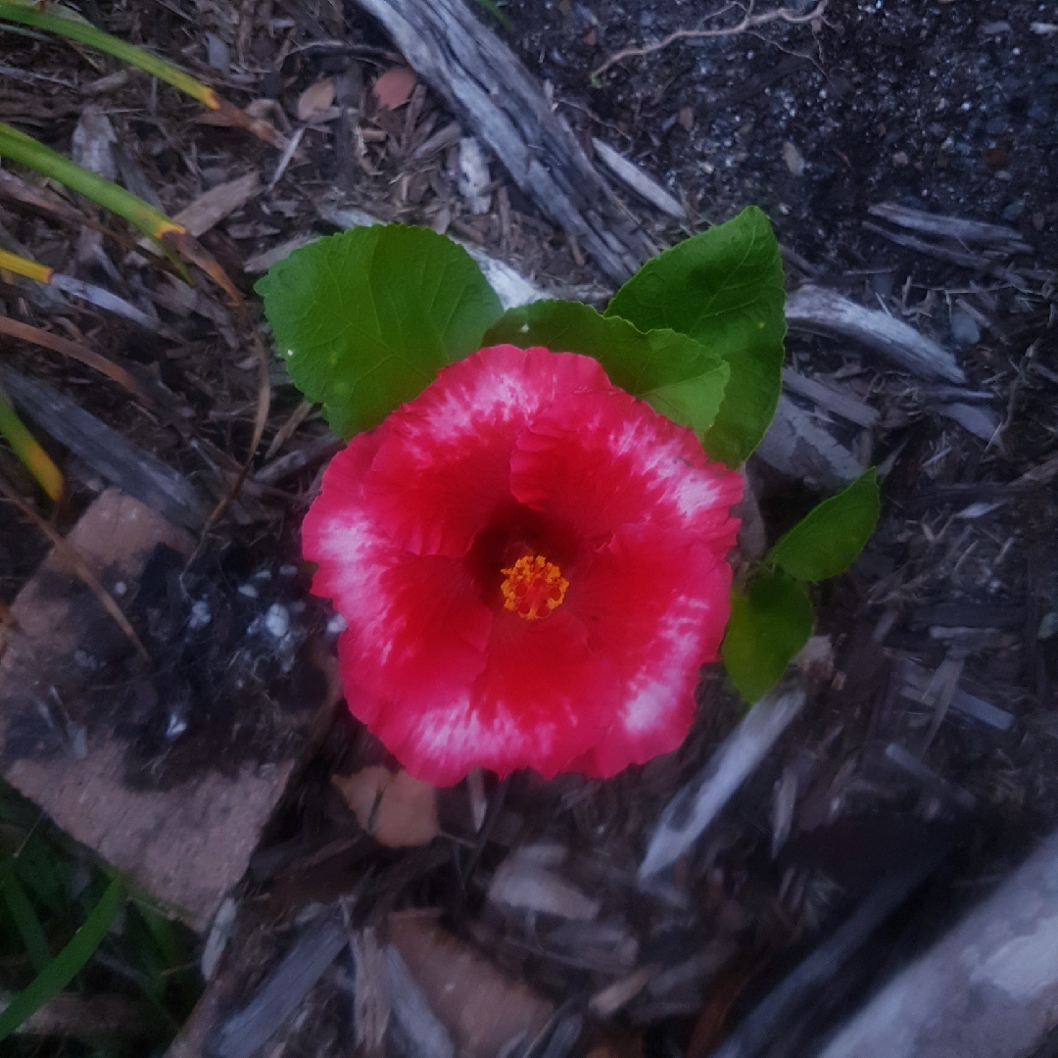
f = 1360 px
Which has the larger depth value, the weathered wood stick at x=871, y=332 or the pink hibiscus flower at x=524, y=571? weathered wood stick
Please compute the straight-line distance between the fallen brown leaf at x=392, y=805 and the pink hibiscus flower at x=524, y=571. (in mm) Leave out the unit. 129
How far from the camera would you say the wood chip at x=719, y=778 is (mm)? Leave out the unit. 512
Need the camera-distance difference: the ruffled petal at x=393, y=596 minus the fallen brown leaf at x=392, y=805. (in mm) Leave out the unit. -94
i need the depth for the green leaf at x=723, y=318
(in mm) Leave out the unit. 455
